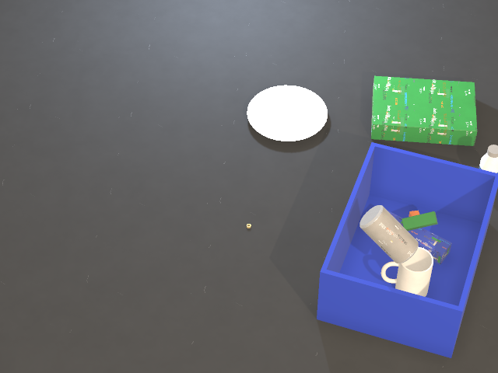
**How far are the plate @ [287, 113] and the box @ [424, 110] from each other (meters)?**
0.35 m

**At what distance from the camera does the can @ [389, 234] appear (meters)?**
2.31 m

**Give me the range from the camera to the plate @ [287, 113]. Give it in meters.**
2.83 m

**What depth does the camera see point [145, 92] at (meters)?**
2.89 m

**So how far away from us is the box @ [424, 110] in this picture (meters)?**
2.76 m

**Say the depth of the mug @ [412, 273]. Give it in meters.**
2.35 m

**Would you say point [213, 216] sits under 4.5 m away from the camera? (Y/N)**
Y

